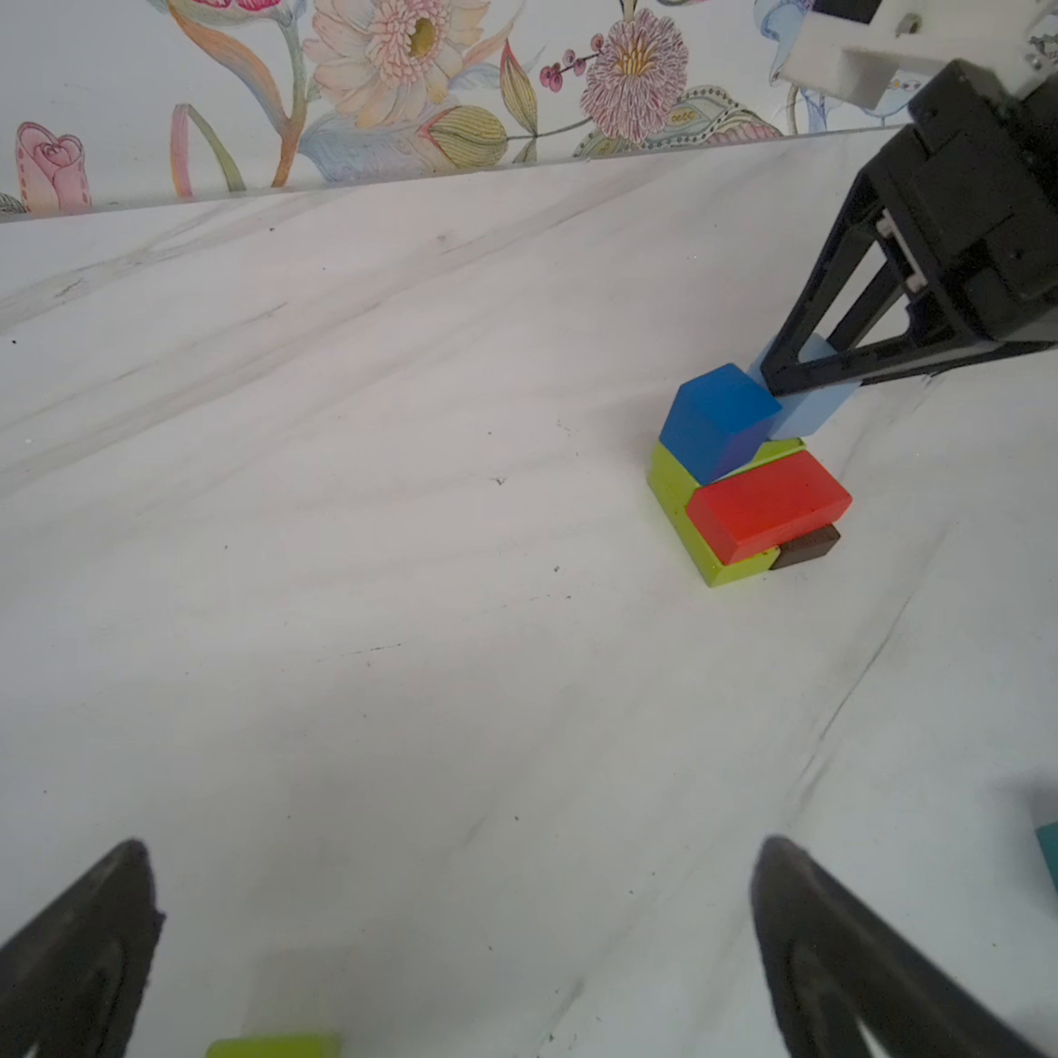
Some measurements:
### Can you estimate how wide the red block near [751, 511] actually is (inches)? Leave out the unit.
1.3

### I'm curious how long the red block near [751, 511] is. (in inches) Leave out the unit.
2.4

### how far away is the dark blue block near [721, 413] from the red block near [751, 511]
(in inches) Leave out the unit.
1.6

